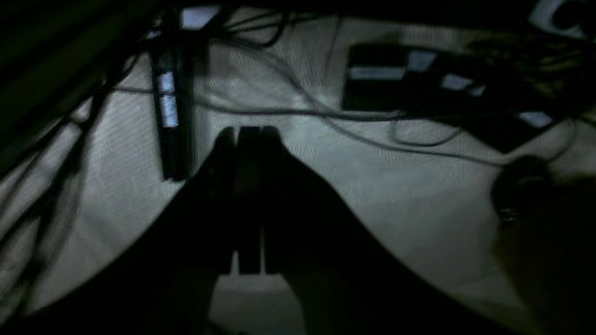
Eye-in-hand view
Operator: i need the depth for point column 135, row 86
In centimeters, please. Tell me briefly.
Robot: It's about 63.0 centimeters away.
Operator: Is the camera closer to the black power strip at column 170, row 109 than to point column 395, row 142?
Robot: yes
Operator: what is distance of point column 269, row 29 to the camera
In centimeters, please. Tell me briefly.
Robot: Somewhere near 57.0 centimeters.
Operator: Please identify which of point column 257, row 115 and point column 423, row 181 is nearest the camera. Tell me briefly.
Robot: Point column 257, row 115, I think.
